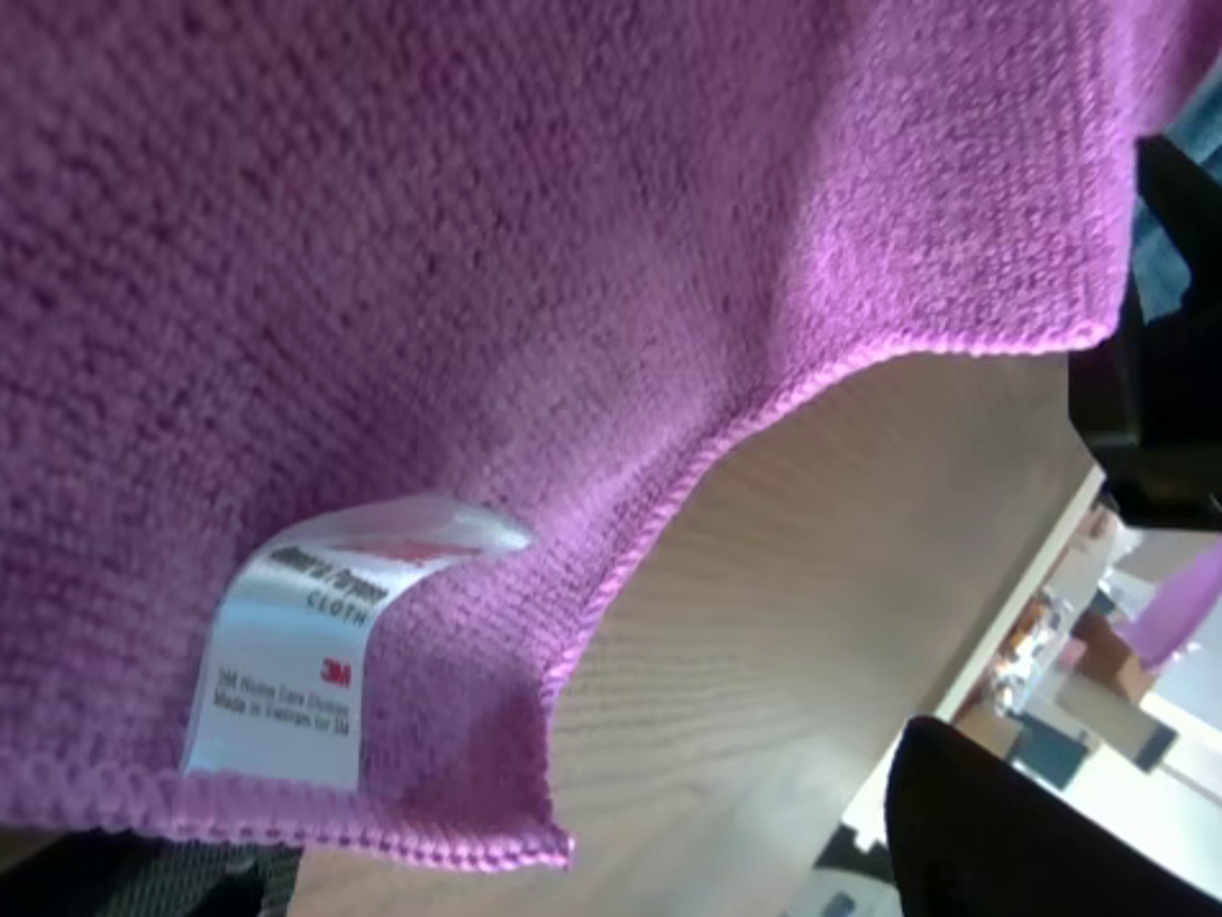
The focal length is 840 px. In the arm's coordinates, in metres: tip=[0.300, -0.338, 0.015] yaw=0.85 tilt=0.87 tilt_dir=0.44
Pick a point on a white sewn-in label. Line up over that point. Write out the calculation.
White sewn-in label: pixel (311, 592)
Spot straight below the gripper: (479, 669)
Error right in the picture ≈ -0.014 m
Error up in the picture ≈ 0.025 m
Picture right, in the arm's axes = (cos(yaw), sin(yaw)) = (cos(0.85), sin(0.85)) = (0.660, 0.751)
Picture up, in the arm's axes = (-sin(yaw), cos(yaw)) = (-0.751, 0.660)
Move = error right × picture right + error up × picture up = -0.014 × (0.660, 0.751) + 0.025 × (-0.751, 0.660) = (-0.028, 0.006) m
New position = tip + move = (0.300, -0.338) + (-0.028, 0.006) = (0.272, -0.332) m
Length of the move = √((-0.028)² + 0.006²) = 0.029 m
Lined up before moving (within 0.02 m)? 0.029 ≥ 0.02, so no
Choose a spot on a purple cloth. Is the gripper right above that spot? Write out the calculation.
Purple cloth: pixel (231, 267)
Spot straight below the gripper: (479, 669)
Error right in the picture ≈ -0.012 m
Error up in the picture ≈ 0.059 m
Picture right, in the arm's axes = (cos(yaw), sin(yaw)) = (cos(0.85), sin(0.85)) = (0.660, 0.751)
Picture up, in the arm's axes = (-sin(yaw), cos(yaw)) = (-0.751, 0.660)
Move = error right × picture right + error up × picture up = -0.012 × (0.660, 0.751) + 0.059 × (-0.751, 0.660) = (-0.052, 0.030) m
New position = tip + move = (0.300, -0.338) + (-0.052, 0.030) = (0.248, -0.308) m
Length of the move = √((-0.052)² + 0.030²) = 0.060 m
Lined up (within 0.02 m)? 0.060 ≥ 0.02, so no
